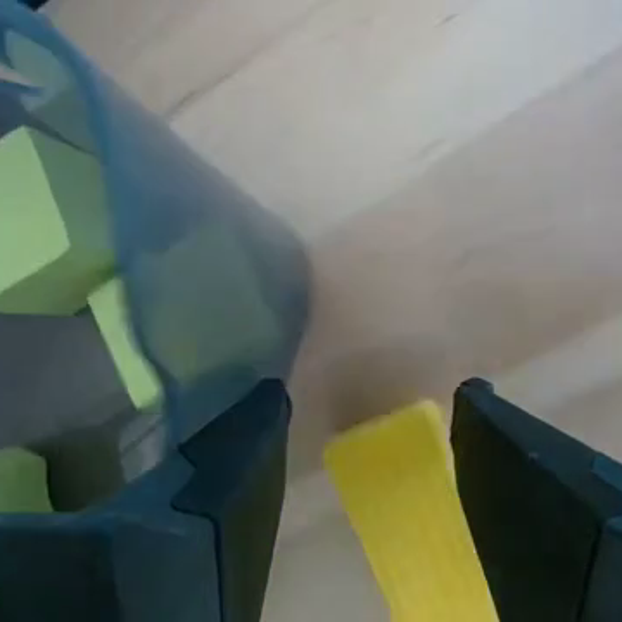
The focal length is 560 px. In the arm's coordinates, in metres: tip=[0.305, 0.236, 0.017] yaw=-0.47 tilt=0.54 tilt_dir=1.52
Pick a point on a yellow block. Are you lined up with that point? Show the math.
Yellow block: pixel (408, 517)
Where the gripper would land: (378, 410)
Offset right in the picture ≈ 0.008 m
Offset up in the picture ≈ -0.020 m
Picture right, in the arm's axes = (cos(yaw), sin(yaw)) = (cos(-0.47), sin(-0.47)) = (0.892, -0.453)
Picture up, in the arm's axes = (-sin(yaw), cos(yaw)) = (0.453, 0.892)
Move = offset right × picture right + offset up × picture up = 0.008 × (0.892, -0.453) + (-0.020) × (0.453, 0.892) = (-0.002, -0.021) m
Goal = tip + move = (0.305, 0.236) + (-0.002, -0.021) = (0.303, 0.215) m
Distance to move = √((-0.002)² + (-0.021)²) = 0.021 m
Lined up (within 0.02 m)? 0.021 ≥ 0.02, so no
